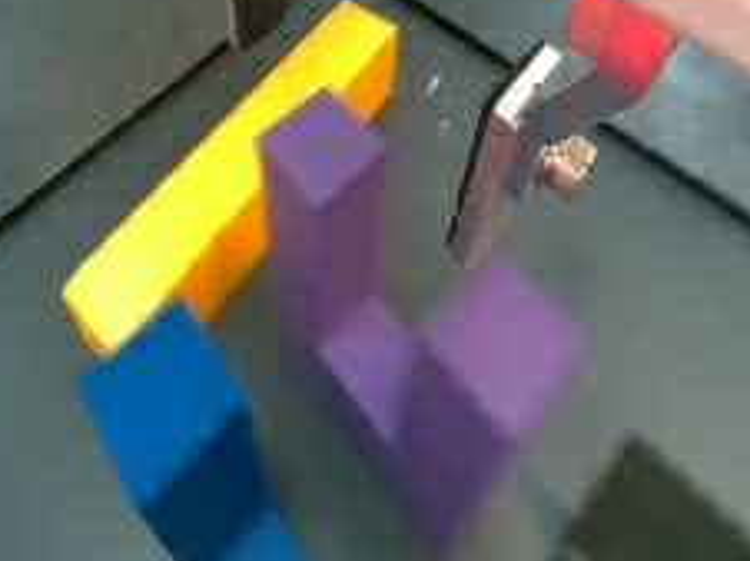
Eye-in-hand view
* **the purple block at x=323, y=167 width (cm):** 4
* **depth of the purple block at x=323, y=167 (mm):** 160
